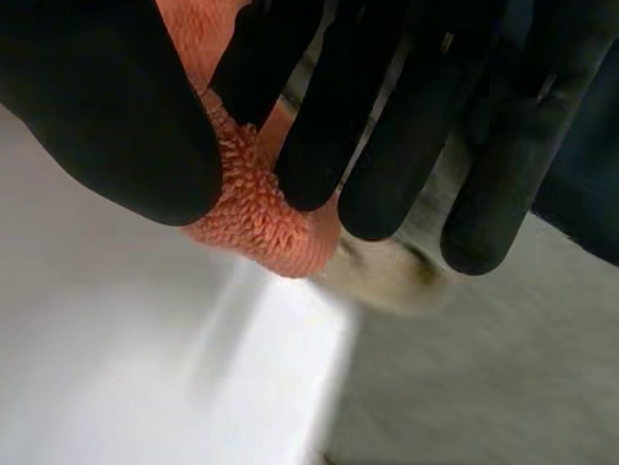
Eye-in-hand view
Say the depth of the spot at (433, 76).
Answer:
Approximately 13.0 cm.
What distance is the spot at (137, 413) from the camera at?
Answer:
Close to 18.9 cm.
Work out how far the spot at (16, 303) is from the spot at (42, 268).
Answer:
They're about 1.4 cm apart.
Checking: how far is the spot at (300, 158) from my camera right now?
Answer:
13.3 cm.
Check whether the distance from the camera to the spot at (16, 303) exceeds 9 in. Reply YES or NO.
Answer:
NO
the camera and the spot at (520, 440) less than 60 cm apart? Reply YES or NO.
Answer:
NO
